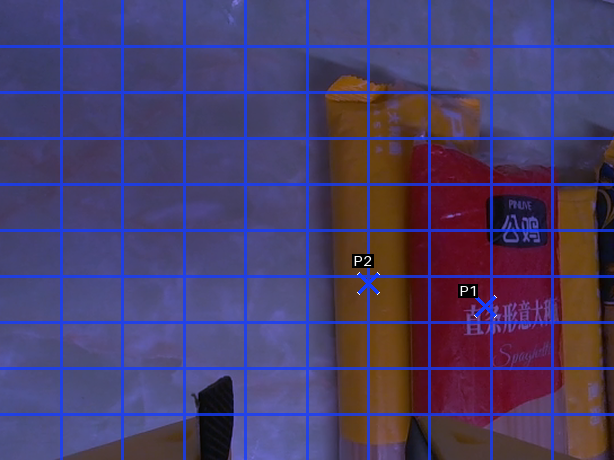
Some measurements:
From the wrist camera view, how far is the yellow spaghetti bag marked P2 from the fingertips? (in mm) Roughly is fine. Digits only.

94

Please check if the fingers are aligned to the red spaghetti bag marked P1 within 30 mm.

no

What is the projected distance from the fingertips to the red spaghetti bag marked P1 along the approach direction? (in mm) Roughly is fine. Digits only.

76

